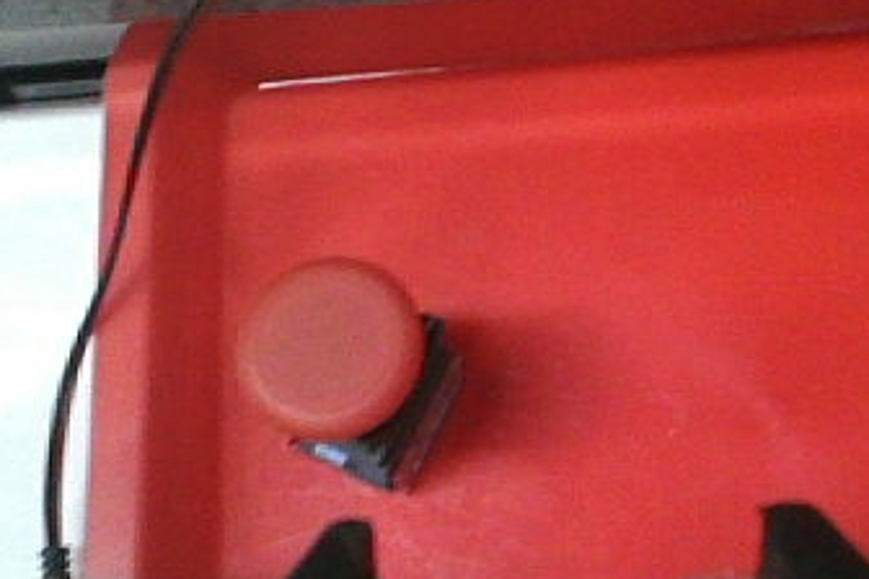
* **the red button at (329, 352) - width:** 0.037 m
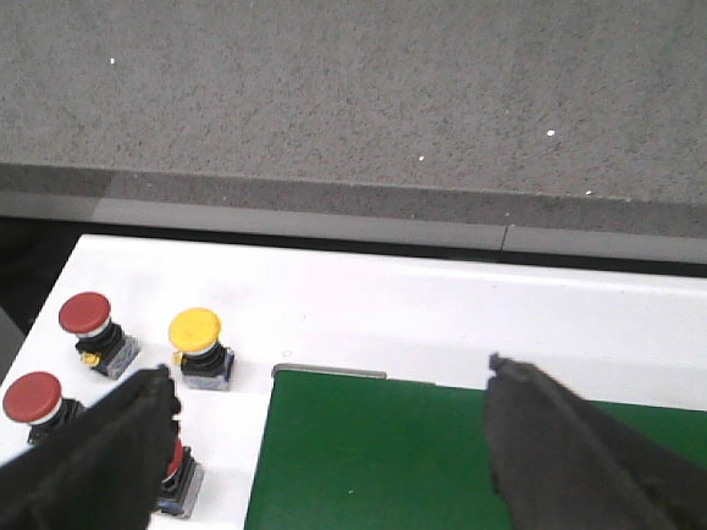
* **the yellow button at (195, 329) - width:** 0.037 m
